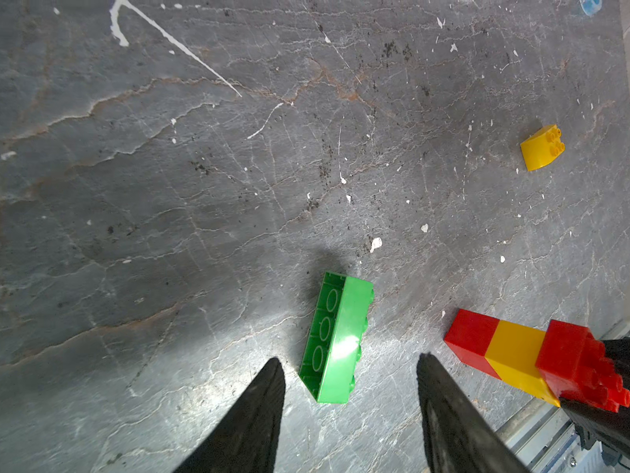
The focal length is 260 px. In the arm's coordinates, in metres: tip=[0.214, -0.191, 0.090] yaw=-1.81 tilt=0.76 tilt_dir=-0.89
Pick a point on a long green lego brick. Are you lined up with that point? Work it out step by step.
Long green lego brick: at (338, 339)
Where the gripper would land if it went straight down: (289, 327)
Error right in the picture ≈ 0.018 m
Error up in the picture ≈ -0.002 m
Picture right, in the arm's axes = (cos(yaw), sin(yaw)) = (cos(-1.81), sin(-1.81)) = (-0.237, -0.972)
Picture up, in the arm's axes = (-sin(yaw), cos(yaw)) = (0.972, -0.237)
Move = error right × picture right + error up × picture up = 0.018 × (-0.237, -0.972) + (-0.002) × (0.972, -0.237) = (-0.006, -0.017) m
Target = tip + move = (0.214, -0.191) + (-0.006, -0.017) = (0.208, -0.208) m
Length of the move = √((-0.006)² + (-0.017)²) = 0.018 m
Lined up (within 0.02 m)? 0.018 < 0.02, so yes
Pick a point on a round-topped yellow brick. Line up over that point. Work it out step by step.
Round-topped yellow brick: at (540, 148)
Where the gripper would land if it went straight down: (289, 327)
Error right in the picture ≈ 0.271 m
Error up in the picture ≈ 0.150 m
Picture right, in the arm's axes = (cos(yaw), sin(yaw)) = (cos(-1.81), sin(-1.81)) = (-0.237, -0.972)
Picture up, in the arm's axes = (-sin(yaw), cos(yaw)) = (0.972, -0.237)
Move = error right × picture right + error up × picture up = 0.271 × (-0.237, -0.972) + 0.150 × (0.972, -0.237) = (0.082, -0.299) m
Target = tip + move = (0.214, -0.191) + (0.082, -0.299) = (0.296, -0.490) m
Length of the move = √(0.082² + (-0.299)²) = 0.310 m
Lined up to begin with (within 0.02 m)? 0.310 ≥ 0.02, so no
